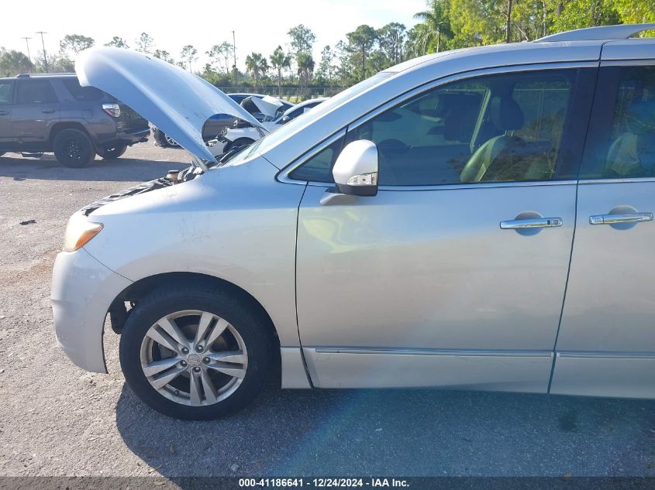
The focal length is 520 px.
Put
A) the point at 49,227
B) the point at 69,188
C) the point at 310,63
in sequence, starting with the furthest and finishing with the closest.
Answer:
the point at 310,63 > the point at 69,188 > the point at 49,227

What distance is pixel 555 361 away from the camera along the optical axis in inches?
98.8

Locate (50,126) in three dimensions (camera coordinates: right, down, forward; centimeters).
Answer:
(-613, -263, 1160)

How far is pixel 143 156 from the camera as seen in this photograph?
14156mm

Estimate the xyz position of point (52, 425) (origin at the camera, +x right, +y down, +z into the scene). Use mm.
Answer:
(-1521, 998, 2896)

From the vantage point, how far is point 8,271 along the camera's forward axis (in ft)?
17.3

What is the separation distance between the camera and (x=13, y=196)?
8.99 meters

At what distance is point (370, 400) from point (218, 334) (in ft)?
3.22

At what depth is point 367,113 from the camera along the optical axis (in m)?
2.52

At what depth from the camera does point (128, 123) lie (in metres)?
11.8

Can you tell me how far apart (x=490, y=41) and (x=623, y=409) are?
31474mm

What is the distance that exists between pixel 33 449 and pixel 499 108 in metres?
2.93

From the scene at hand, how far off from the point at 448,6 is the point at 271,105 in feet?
135

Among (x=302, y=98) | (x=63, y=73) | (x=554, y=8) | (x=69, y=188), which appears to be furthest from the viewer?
(x=302, y=98)

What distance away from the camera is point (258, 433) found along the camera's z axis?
2766 millimetres

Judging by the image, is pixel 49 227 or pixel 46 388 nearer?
pixel 46 388

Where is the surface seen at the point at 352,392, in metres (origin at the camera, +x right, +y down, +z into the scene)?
(0.15, 0.88, 3.12)

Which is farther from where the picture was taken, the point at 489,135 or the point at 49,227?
the point at 49,227

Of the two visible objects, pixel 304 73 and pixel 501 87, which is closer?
pixel 501 87

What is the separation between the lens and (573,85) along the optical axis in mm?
2441

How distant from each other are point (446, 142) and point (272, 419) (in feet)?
5.82

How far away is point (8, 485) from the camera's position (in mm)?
2449

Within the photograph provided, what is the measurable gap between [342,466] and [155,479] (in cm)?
89
